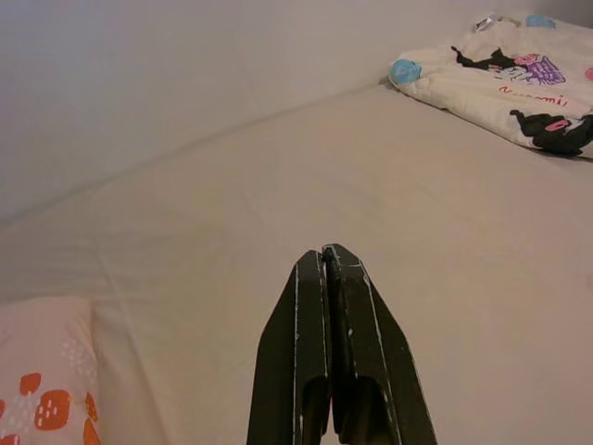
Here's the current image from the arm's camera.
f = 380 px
Input: For this image, determine the depth of the spot at (x=540, y=114).
Output: 0.817 m.
Input: Work out how far the spot at (x=431, y=244) is from the spot at (x=480, y=41).
Output: 0.838 m.
Input: Could you estimate how far the spot at (x=431, y=244) is from the camera?
Output: 0.613 m.
Input: depth check: the spot at (x=119, y=407) vs the spot at (x=456, y=253), which is farther
Output: The spot at (x=456, y=253).
